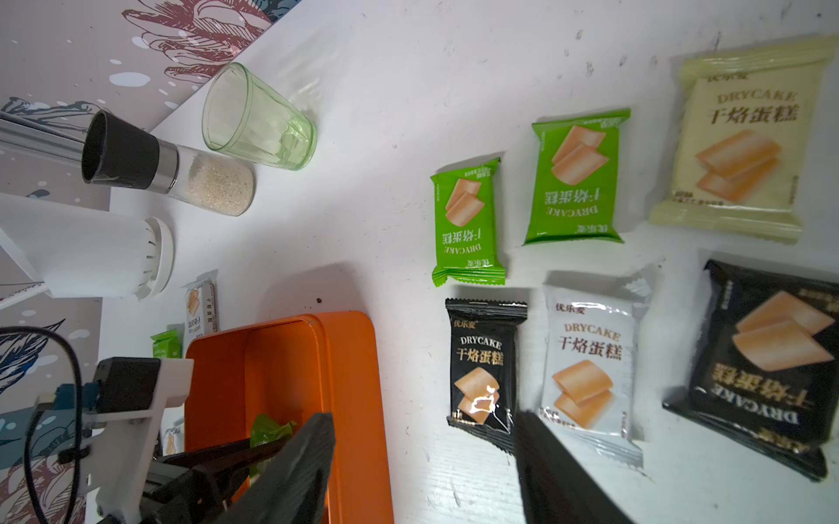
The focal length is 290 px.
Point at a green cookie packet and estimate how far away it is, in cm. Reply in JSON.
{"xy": [575, 190], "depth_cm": 17.4}
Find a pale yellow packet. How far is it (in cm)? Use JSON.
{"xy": [750, 91], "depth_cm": 14.2}
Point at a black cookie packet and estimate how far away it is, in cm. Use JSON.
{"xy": [485, 322], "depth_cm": 19.1}
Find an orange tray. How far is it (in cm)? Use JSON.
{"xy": [298, 366], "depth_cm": 28.7}
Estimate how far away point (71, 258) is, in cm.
34.8
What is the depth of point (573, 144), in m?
0.177
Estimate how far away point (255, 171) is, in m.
0.358
